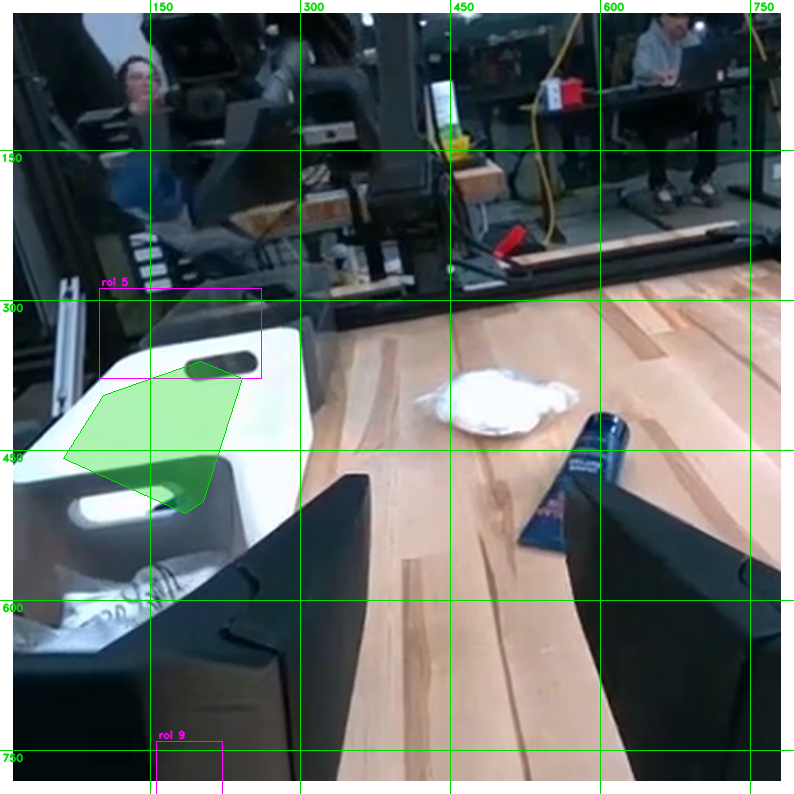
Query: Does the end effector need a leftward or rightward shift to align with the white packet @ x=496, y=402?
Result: Right.
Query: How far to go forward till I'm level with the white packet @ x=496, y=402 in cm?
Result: About 37.1 cm.
